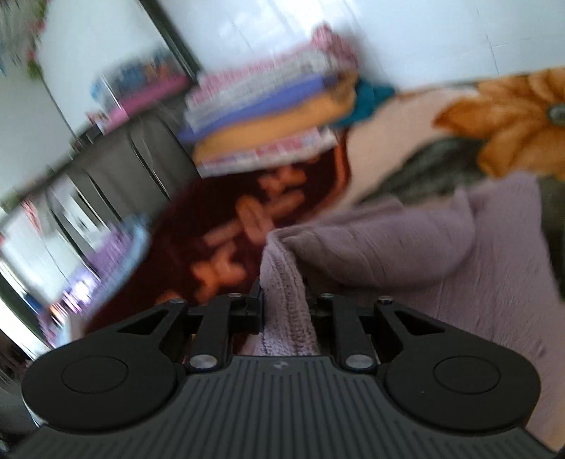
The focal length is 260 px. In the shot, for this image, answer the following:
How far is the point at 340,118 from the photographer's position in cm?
50.1

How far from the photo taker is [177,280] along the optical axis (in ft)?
1.27

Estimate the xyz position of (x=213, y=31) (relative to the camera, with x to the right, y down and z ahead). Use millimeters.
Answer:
(-225, -618, 672)

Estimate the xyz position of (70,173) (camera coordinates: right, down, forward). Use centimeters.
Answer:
(-52.7, -12.0, 49.1)

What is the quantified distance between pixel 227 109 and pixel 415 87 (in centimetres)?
50.7

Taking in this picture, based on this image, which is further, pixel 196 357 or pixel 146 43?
pixel 146 43

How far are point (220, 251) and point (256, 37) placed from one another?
651 mm

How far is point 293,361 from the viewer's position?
5.7cm

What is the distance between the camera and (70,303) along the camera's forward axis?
0.41 m

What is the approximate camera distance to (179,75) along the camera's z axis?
767 mm

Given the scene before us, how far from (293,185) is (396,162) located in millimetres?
191

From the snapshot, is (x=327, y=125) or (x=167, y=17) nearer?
(x=327, y=125)

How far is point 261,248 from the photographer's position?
36.0 cm

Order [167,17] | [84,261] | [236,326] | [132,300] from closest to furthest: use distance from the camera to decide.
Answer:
1. [236,326]
2. [132,300]
3. [84,261]
4. [167,17]

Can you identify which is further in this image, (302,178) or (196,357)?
(302,178)

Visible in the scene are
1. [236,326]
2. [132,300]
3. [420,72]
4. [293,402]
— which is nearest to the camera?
[293,402]

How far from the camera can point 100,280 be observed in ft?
1.42

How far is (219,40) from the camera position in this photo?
2.271 feet

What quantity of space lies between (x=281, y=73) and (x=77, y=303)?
0.65 meters

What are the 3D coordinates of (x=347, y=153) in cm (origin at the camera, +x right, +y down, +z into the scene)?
(12.2, -12.8, 47.4)

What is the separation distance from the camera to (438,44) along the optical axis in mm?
474

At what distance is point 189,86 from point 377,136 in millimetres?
656

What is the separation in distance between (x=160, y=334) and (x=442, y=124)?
0.50m
